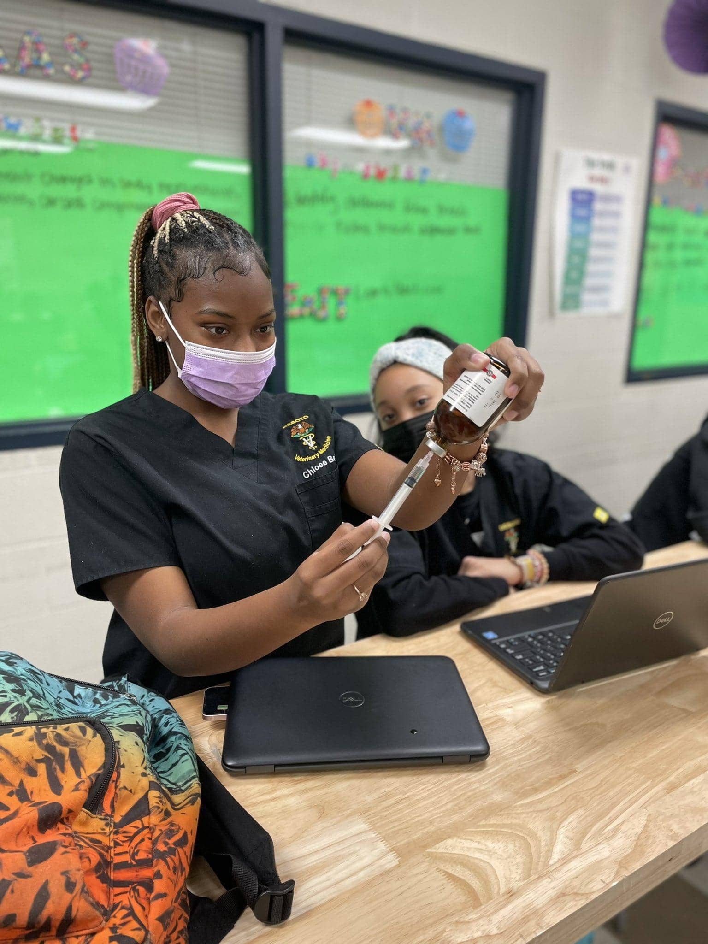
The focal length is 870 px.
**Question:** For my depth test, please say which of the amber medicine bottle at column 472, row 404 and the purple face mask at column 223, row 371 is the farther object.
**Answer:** The purple face mask.

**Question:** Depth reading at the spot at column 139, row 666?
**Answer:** 111.8 centimetres.

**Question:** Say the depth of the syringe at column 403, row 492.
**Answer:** 90.1 centimetres.

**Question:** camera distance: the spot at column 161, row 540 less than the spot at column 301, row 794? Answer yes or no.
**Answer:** No.

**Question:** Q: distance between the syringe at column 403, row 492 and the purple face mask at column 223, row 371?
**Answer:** 29.5 centimetres.

